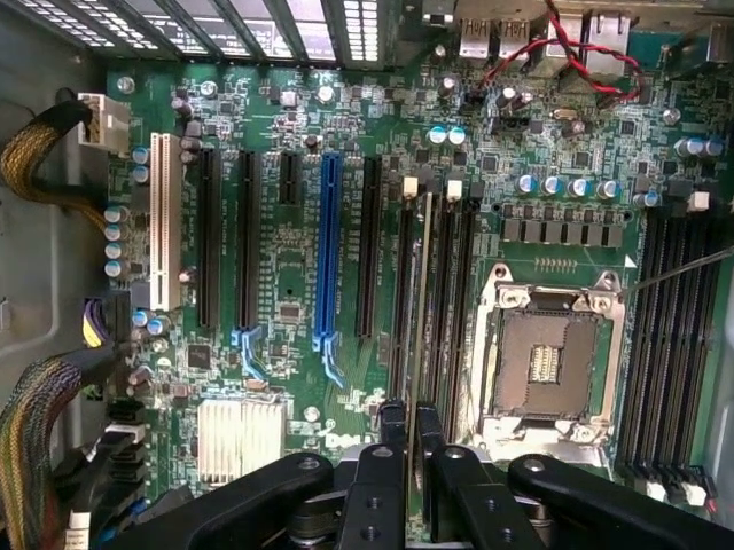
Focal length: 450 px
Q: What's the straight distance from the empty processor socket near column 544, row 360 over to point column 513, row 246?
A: 6.1 cm
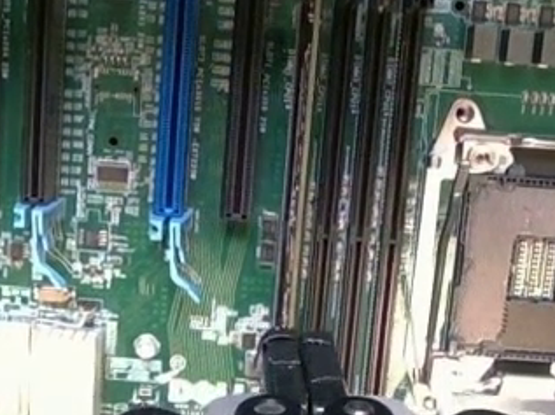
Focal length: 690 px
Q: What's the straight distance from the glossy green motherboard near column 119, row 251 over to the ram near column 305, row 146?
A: 6.7 cm
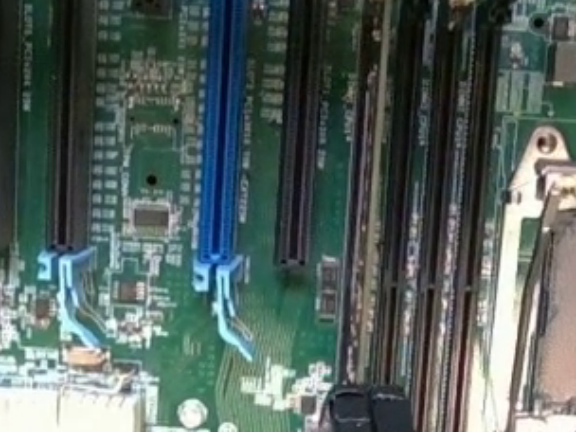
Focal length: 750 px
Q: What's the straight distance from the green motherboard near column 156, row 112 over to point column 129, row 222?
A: 3.1 cm
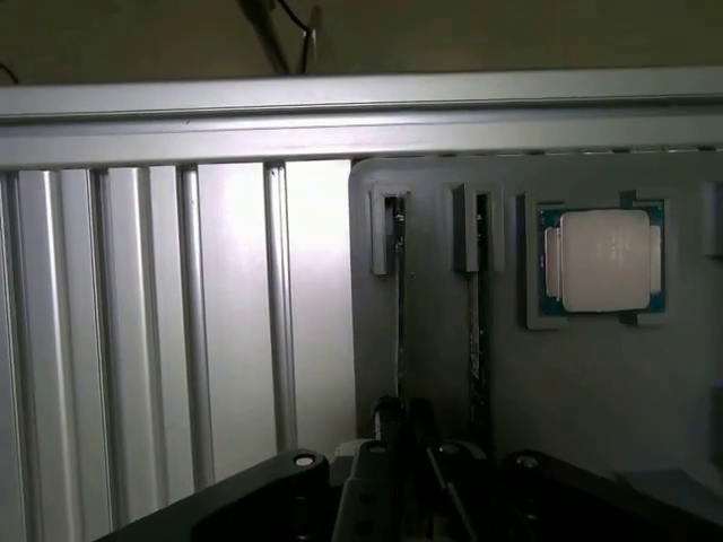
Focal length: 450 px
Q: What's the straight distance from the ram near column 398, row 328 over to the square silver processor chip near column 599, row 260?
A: 8.7 cm
